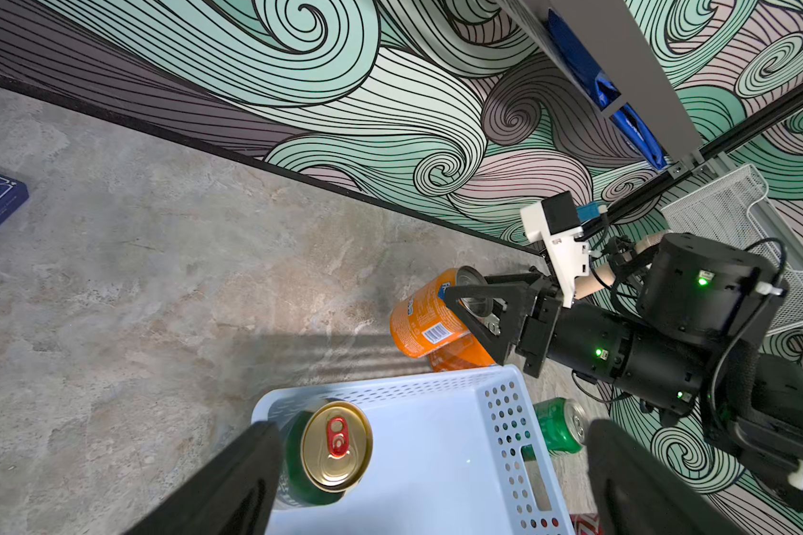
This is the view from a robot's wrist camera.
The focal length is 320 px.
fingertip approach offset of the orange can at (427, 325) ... 222 millimetres
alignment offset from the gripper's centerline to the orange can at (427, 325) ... 6 millimetres left; 138 millimetres down
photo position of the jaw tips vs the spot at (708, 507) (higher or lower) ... higher
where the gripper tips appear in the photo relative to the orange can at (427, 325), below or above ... below
